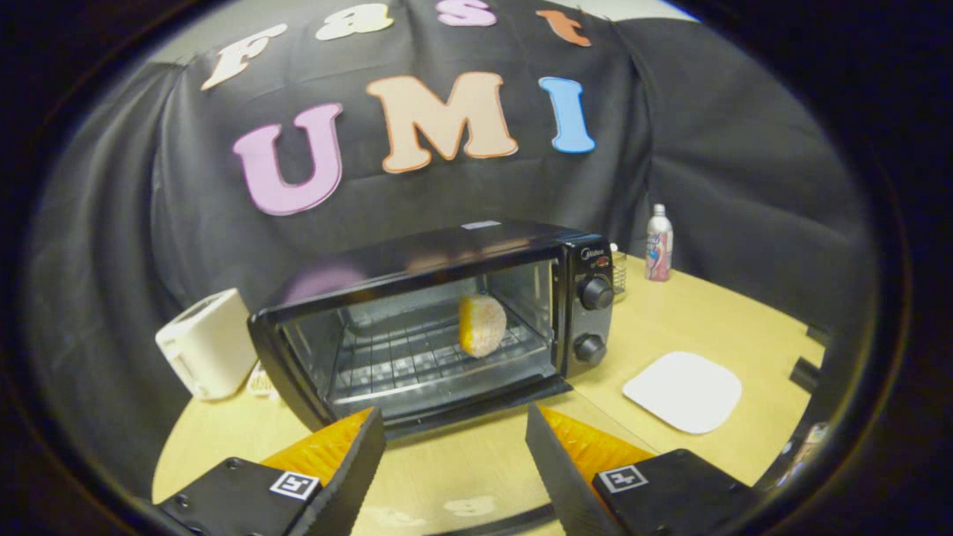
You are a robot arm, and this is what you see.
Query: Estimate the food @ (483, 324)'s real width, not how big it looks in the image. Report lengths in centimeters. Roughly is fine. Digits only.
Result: 5
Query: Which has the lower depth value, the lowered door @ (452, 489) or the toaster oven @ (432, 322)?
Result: lowered door
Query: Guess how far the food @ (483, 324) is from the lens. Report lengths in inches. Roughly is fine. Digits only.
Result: 11
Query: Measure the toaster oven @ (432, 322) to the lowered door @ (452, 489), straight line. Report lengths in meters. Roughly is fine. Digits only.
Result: 0.25
